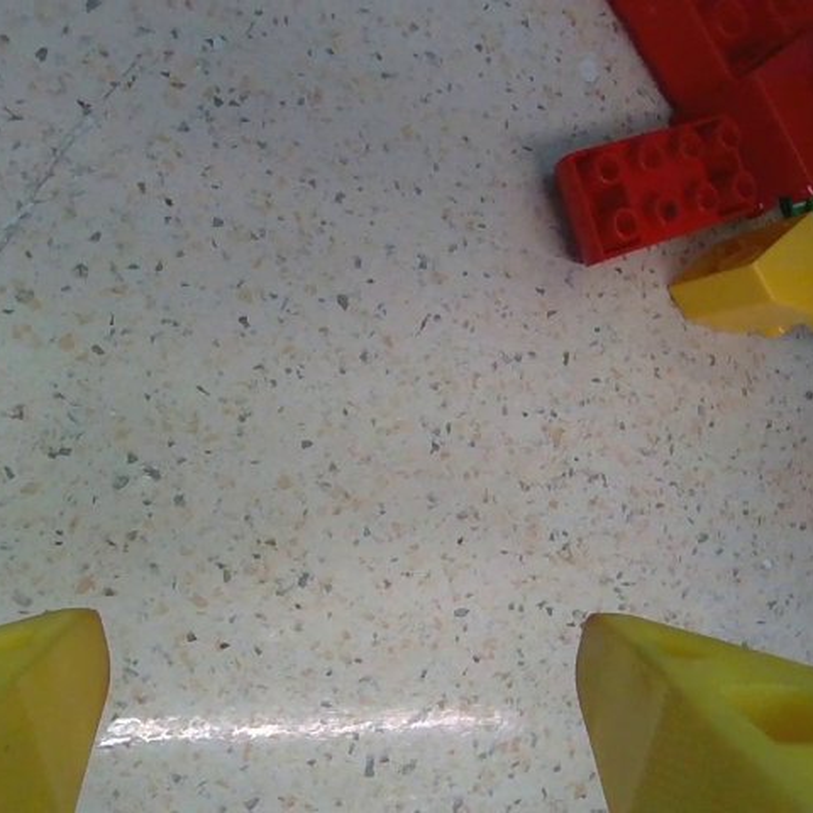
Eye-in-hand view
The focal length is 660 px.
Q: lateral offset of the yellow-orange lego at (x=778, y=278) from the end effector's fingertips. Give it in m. right by 0.125 m
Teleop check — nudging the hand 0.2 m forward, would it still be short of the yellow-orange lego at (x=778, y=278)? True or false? false
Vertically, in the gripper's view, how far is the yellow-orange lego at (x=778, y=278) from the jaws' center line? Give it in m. up by 0.020 m
